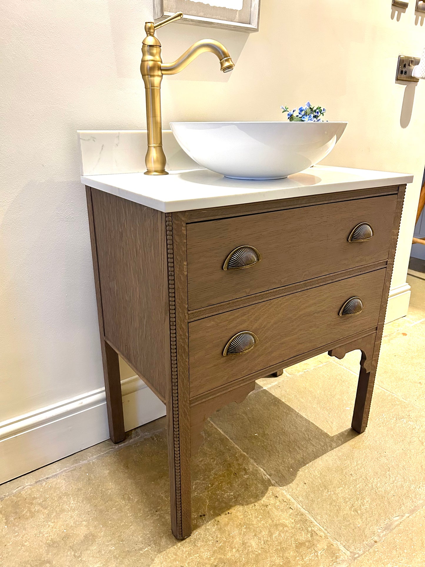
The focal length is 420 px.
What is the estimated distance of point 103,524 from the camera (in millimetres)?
1016

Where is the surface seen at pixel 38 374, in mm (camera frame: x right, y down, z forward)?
(-471, 245, 1150)

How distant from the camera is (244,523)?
1.02 metres

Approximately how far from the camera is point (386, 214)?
107 centimetres

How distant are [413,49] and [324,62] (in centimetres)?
51

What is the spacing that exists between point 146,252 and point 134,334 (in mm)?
232

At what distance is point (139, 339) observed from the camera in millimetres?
946

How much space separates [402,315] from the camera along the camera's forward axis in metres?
2.13

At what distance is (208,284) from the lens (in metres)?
0.80

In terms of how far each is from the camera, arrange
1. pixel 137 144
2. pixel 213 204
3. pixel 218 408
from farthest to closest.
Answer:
pixel 137 144
pixel 218 408
pixel 213 204

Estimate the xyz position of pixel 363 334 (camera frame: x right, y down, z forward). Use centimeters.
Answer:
(42, 14, 118)

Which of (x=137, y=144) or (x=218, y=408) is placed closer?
(x=218, y=408)

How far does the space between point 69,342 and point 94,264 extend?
25cm

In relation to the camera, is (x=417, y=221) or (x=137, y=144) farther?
(x=417, y=221)

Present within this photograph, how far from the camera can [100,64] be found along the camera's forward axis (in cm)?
103

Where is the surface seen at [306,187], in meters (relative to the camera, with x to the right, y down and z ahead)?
(0.19, -0.19, 0.86)

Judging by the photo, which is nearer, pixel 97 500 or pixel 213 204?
pixel 213 204

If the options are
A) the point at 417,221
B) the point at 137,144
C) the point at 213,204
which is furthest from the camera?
the point at 417,221

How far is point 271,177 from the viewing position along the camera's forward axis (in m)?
0.93

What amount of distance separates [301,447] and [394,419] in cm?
36

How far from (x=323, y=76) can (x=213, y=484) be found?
1346 mm

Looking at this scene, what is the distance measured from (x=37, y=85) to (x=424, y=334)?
1.82 metres

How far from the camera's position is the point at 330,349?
3.66ft
